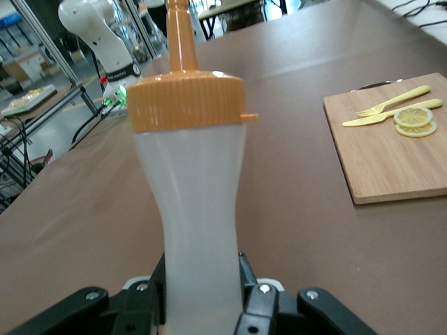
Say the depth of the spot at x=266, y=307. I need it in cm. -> The depth is 10.2 cm.
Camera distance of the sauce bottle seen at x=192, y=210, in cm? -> That's 9.9 cm.
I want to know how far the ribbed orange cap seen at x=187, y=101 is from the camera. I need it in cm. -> Maybe 9.1 cm.
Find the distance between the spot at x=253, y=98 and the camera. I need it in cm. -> 79.7 cm from the camera.
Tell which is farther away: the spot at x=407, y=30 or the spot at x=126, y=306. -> The farther one is the spot at x=407, y=30.
